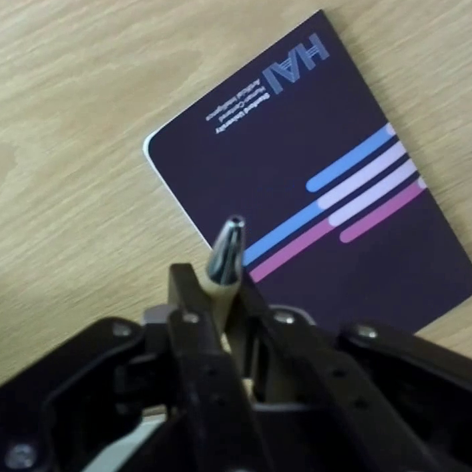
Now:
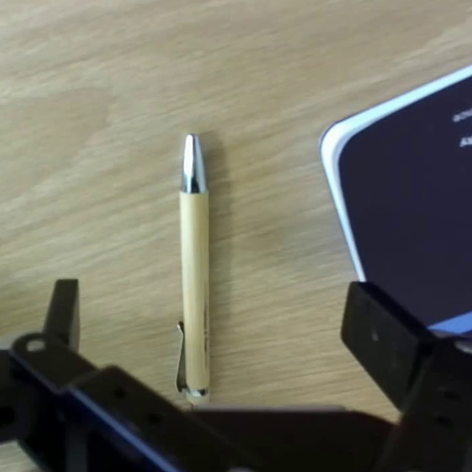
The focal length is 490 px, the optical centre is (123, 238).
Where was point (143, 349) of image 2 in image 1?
[73, 314]
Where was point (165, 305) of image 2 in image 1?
[81, 276]
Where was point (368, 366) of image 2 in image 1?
on the gripper
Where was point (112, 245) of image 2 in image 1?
[35, 242]
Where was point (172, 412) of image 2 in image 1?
on the gripper
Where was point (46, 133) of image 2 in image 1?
out of view
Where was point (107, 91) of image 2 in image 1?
[11, 144]
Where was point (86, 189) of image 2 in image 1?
[11, 207]
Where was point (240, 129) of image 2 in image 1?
[94, 151]
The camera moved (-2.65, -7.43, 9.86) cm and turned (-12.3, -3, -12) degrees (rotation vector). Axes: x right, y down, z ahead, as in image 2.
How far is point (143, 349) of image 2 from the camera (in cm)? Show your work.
Same point in image 1: (73, 314)
Lens distortion: small
With the camera's turn undone = (73, 314) rotated by (12.3, 3, 12) degrees = (95, 200)
Parallax in y = 200 - 349 = -149 px
Pixels from centre = 200 - 238 = -38 px
Depth = (focal length × move down - pixels from centre × move ahead) / parallax = (490 × (-7.43) - (-38) × 9.86) / (-149) = (-3640.7 - (-374.68)) / (-149) = -3266.02 / (-149) = 21.9 cm
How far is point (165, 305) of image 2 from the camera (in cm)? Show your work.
Same point in image 1: (81, 276)
Lens distortion: small
With the camera's turn undone = (81, 276) rotated by (12.3, 3, 12) degrees = (110, 164)
Parallax in y = 164 - 305 = -141 px
Pixels from centre = 164 - 238 = -74 px
Depth = (focal length × move down - pixels from centre × move ahead) / parallax = (490 × (-7.43) - (-74) × 9.86) / (-141) = (-3640.7 - (-729.64)) / (-141) = -2911.06 / (-141) = 20.6 cm
